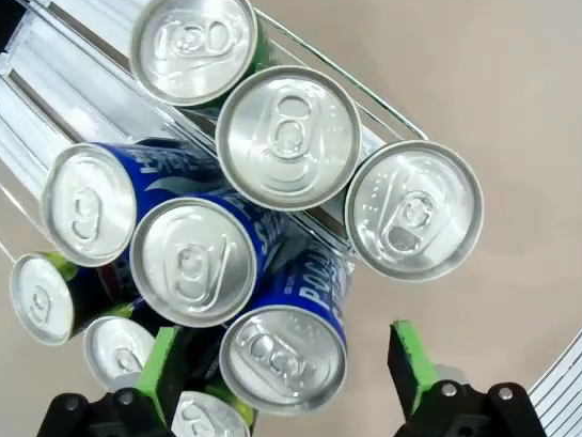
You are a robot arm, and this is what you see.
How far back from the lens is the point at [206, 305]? Along the camera's viewing axis, the point at [206, 305] is 148 mm out.
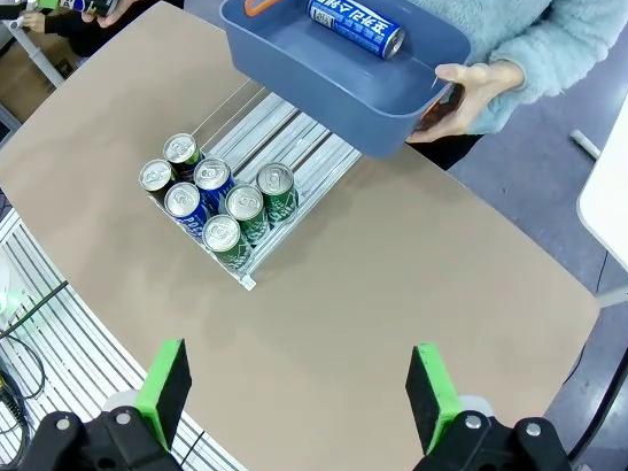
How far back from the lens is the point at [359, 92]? Along the camera's viewing axis, the point at [359, 92] is 512 mm out.
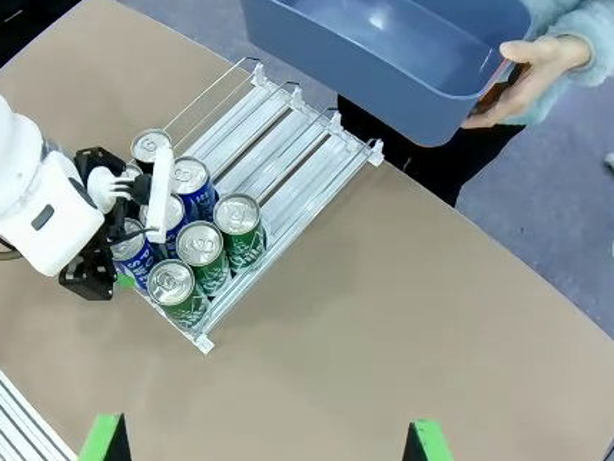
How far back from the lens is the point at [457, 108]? Along the camera's viewing axis, the point at [457, 108] is 454 mm out.
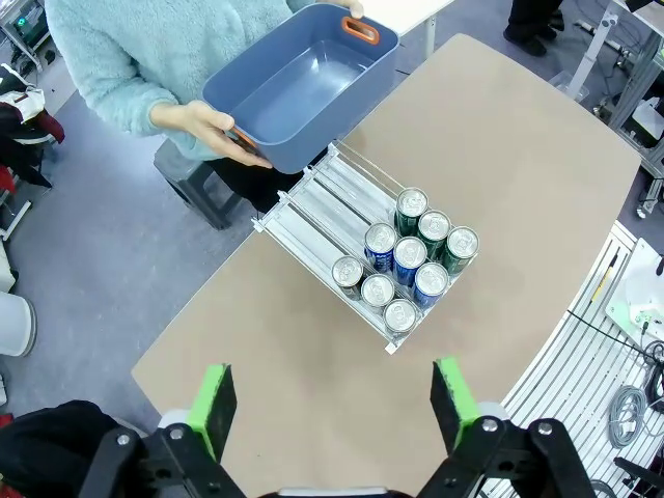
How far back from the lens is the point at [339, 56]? Along the camera's viewing axis, the point at [339, 56] is 605 mm out.
